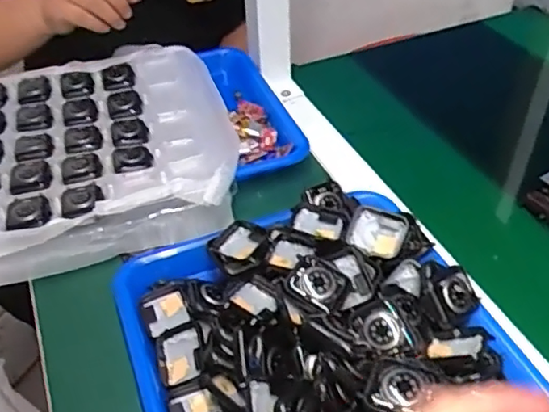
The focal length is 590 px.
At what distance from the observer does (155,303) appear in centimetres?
46.2

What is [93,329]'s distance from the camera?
1.770ft

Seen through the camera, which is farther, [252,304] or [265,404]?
[252,304]

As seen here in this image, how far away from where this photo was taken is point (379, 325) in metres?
0.400

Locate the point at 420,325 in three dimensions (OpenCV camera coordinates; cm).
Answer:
(10.0, 8.2, 41.5)

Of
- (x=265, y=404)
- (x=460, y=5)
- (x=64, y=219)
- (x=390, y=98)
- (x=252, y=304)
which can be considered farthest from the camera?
(x=460, y=5)

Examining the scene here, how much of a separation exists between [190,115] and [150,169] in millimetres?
113

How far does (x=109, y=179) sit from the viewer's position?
0.546 m

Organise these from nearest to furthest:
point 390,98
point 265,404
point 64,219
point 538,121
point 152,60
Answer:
1. point 265,404
2. point 64,219
3. point 152,60
4. point 390,98
5. point 538,121

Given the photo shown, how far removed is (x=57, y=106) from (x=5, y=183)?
136 millimetres

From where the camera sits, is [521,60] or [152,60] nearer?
[152,60]

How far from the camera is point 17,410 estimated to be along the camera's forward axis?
0.732 m

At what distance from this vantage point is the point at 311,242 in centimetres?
45.9

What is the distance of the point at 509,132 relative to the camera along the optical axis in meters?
0.970

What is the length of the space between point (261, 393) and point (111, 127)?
0.364m

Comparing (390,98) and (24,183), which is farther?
(390,98)

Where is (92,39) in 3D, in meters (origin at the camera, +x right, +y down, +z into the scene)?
(-0.221, -0.201, 0.708)

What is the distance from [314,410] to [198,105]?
15.72 inches

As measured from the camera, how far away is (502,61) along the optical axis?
900 millimetres

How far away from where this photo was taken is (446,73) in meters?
0.920

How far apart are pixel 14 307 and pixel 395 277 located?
0.702 metres

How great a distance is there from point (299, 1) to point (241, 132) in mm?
827

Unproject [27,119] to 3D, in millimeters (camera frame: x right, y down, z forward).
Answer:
(-267, -94, 625)
